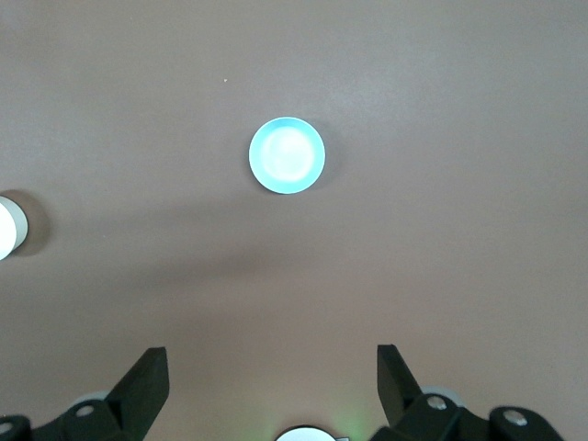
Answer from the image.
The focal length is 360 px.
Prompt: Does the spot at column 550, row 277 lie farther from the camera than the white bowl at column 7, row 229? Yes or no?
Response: Yes

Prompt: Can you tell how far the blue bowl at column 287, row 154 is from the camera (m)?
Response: 0.602

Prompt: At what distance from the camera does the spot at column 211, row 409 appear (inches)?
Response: 27.8

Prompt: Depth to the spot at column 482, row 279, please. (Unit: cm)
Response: 65.4

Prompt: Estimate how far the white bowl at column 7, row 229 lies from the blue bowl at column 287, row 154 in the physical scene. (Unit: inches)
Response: 18.4

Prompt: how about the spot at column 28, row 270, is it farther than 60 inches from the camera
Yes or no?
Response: No

